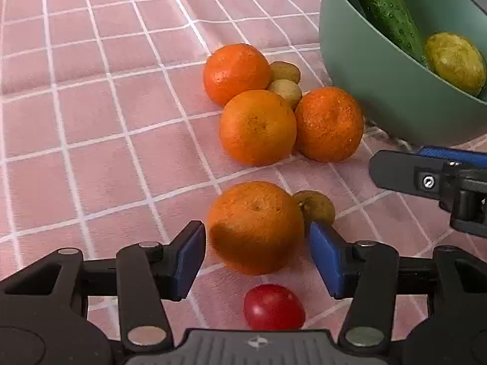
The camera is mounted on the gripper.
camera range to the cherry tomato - 15.6 cm.
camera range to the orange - 14.5 cm.
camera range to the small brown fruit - 19.0 cm.
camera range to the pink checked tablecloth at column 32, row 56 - 22.9 cm.
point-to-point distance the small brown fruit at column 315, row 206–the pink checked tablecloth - 21.9 cm.
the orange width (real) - 4.1 cm.
